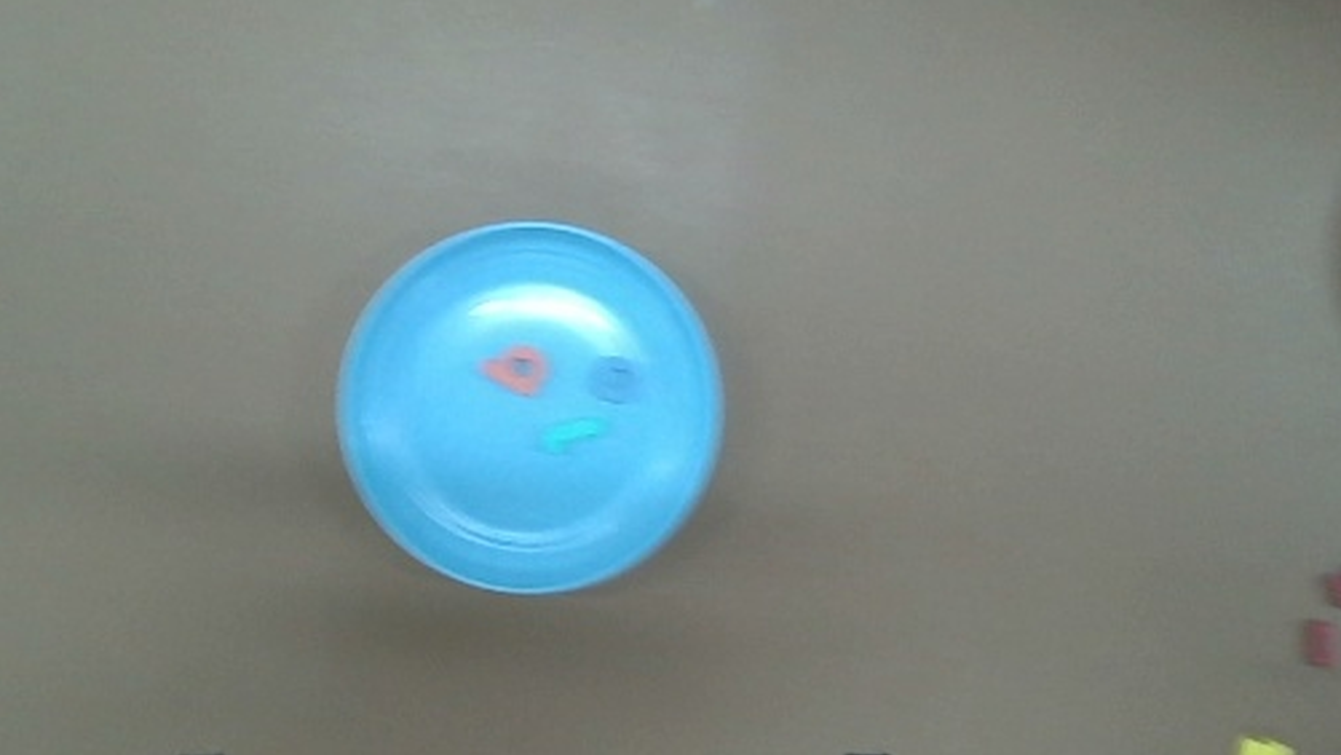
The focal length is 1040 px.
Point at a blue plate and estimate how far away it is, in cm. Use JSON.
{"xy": [528, 402], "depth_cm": 56.4}
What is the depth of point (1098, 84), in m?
0.574
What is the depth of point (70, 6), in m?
0.536
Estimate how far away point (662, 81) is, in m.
0.559
